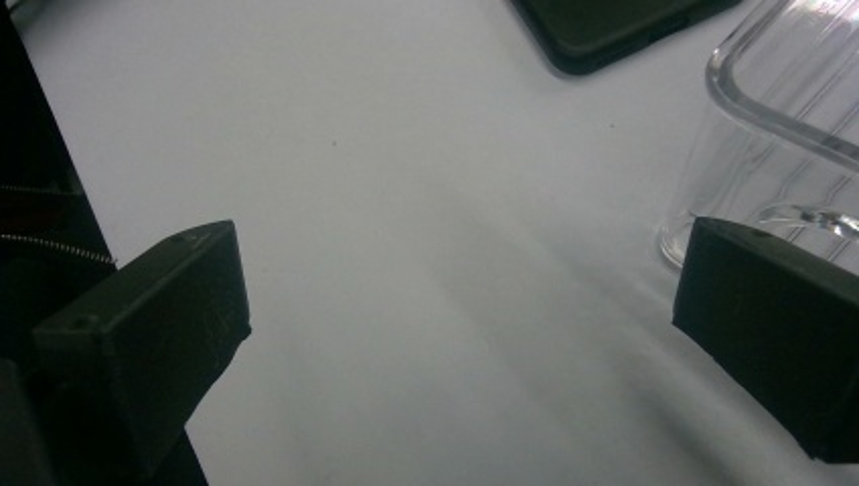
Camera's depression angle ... 61 degrees
